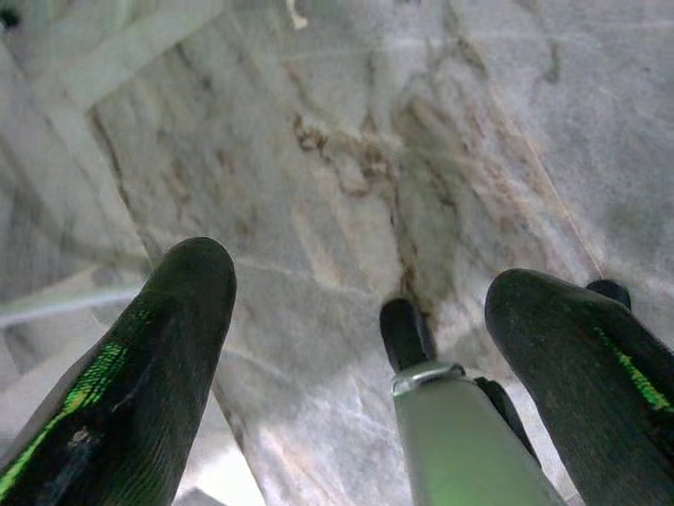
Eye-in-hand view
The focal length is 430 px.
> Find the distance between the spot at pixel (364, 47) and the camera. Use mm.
approximately 677mm
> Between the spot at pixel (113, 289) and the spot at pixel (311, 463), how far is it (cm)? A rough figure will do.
approximately 44cm
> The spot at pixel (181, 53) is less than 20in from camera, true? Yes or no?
no
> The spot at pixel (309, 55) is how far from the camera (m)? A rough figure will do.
approximately 0.69m
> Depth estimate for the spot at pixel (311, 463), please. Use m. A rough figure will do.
approximately 0.68m
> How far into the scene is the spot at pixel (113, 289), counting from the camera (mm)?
approximately 725mm
